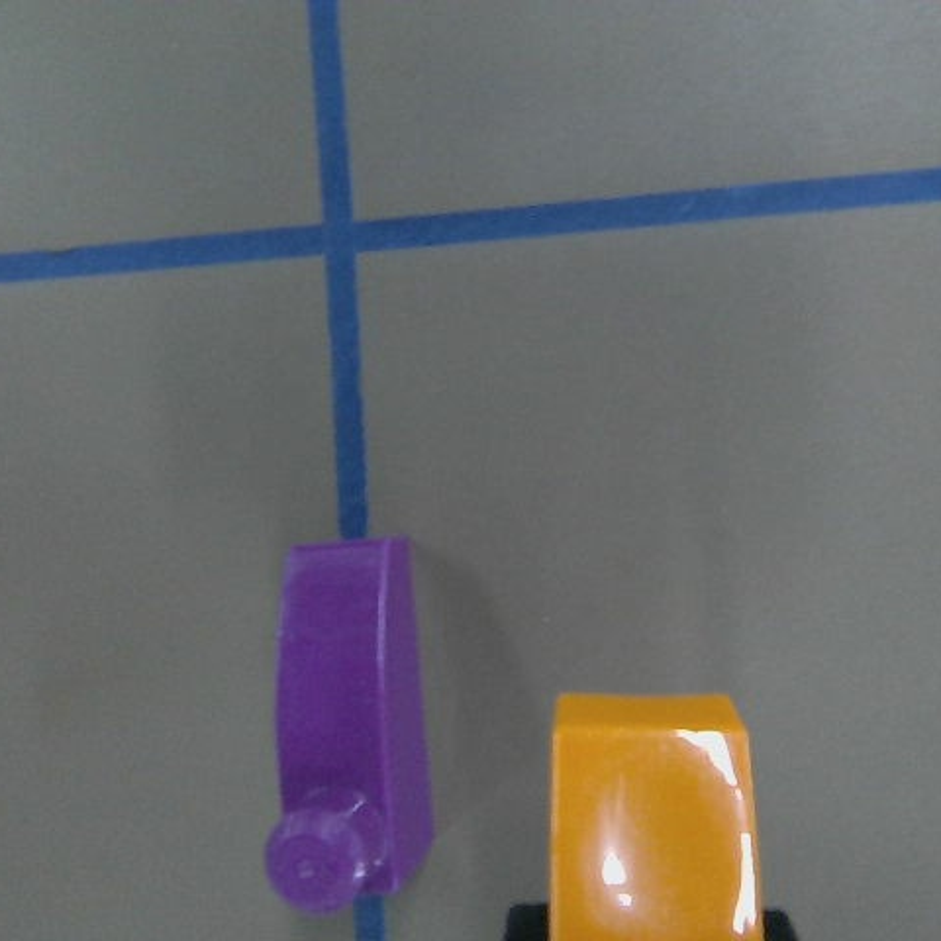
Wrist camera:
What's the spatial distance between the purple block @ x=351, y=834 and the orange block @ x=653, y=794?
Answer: Approximately 11.7 centimetres
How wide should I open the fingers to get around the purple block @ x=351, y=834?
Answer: Approximately 4.2 centimetres
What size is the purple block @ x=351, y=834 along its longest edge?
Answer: Approximately 9.4 centimetres
